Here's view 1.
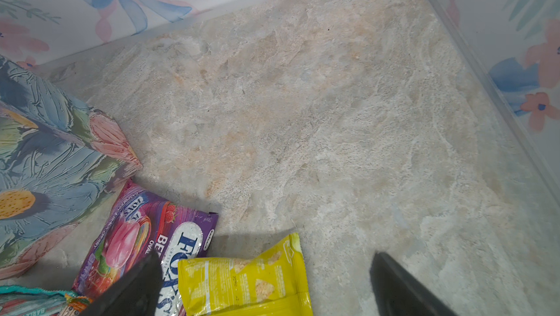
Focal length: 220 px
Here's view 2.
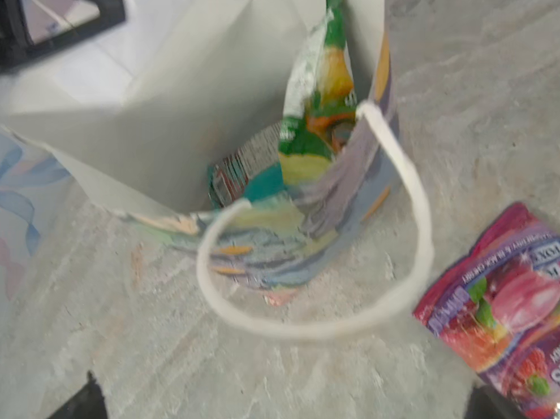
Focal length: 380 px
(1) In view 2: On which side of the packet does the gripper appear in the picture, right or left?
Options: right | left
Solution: left
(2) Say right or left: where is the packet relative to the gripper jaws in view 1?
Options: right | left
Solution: left
